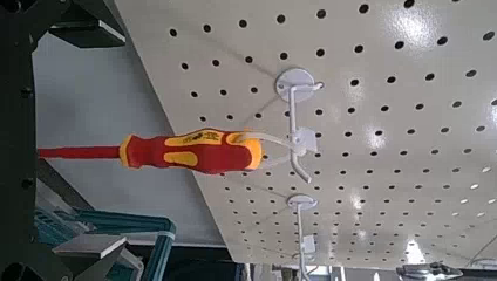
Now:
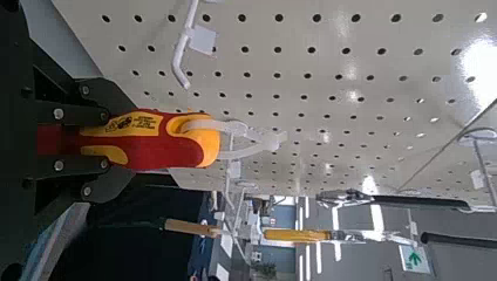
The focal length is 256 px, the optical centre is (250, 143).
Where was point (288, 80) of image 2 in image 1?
[356, 158]
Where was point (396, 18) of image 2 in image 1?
[458, 104]
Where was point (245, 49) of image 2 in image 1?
[318, 135]
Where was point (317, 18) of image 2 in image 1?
[384, 108]
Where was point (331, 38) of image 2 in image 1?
[396, 122]
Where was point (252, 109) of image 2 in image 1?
[319, 184]
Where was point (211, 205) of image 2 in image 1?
[244, 278]
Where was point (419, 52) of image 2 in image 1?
[481, 128]
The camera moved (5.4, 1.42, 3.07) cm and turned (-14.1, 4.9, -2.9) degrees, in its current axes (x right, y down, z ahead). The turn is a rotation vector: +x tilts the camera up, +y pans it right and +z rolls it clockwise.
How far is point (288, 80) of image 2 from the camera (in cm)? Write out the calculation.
In image 1: (356, 158)
Lens distortion: small
Corrected for the turn = (356, 158) rotated by (14.1, -4.9, 2.9) degrees = (333, 100)
Parallax in x = 333 − 288 = 45 px
Pixels from centre = 333 − 250 = 83 px
Depth = (focal length × move right − pixels from centre × move ahead) / parallax = (256 × 5.4 − 83 × 3.07) / 45 = (1382.4 − 254.81) / 45 = 1127.59 / 45 = 25.1 cm
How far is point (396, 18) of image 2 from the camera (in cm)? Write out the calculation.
In image 1: (458, 104)
Lens distortion: small
Corrected for the turn = (458, 104) rotated by (14.1, -4.9, 2.9) degrees = (439, 51)
Parallax in x = 439 − 396 = 43 px
Pixels from centre = 439 − 250 = 189 px
Depth = (focal length × move right − pixels from centre × move ahead) / parallax = (256 × 5.4 − 189 × 3.07) / 43 = (1382.4 − 580.23) / 43 = 802.17 / 43 = 18.7 cm
